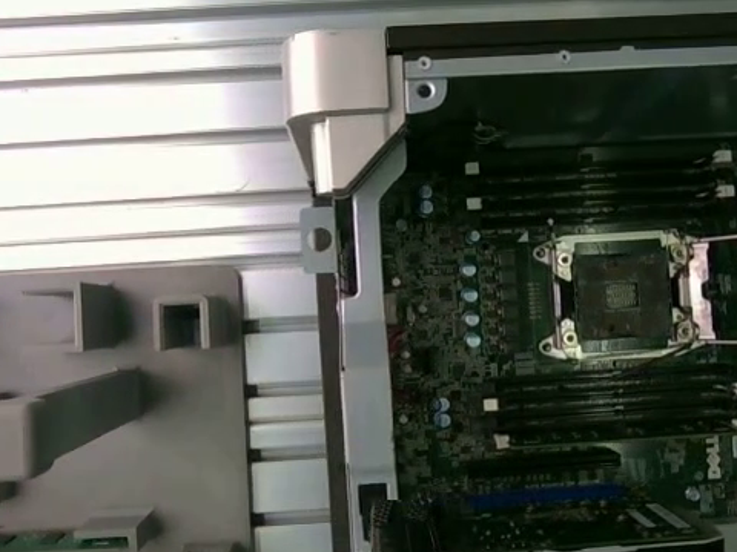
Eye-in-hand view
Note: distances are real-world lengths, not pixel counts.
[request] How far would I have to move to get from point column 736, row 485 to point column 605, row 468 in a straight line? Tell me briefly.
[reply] About 8.1 cm apart.
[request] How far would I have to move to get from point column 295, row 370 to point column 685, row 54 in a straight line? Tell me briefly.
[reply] About 26.4 cm apart.
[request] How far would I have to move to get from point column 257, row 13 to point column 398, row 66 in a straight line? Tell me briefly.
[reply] About 20.9 cm apart.
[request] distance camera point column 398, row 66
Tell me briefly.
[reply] 21.5 cm or so.
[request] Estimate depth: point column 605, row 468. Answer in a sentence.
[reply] It's about 35.7 cm away.
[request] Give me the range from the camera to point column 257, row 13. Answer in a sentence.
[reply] The camera is 38.5 cm from point column 257, row 13.
